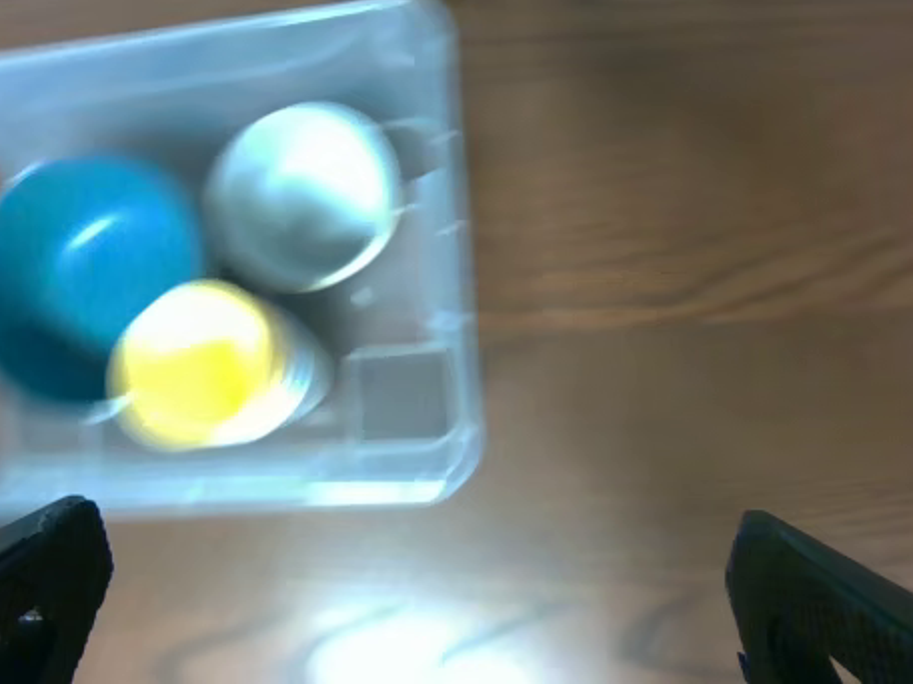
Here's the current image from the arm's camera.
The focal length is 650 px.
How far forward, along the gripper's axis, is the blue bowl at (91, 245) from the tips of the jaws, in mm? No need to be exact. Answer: 369mm more.
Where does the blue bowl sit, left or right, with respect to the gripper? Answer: Pretty sure it's left.
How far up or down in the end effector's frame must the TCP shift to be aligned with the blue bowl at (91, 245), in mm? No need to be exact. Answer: Move 71mm down.
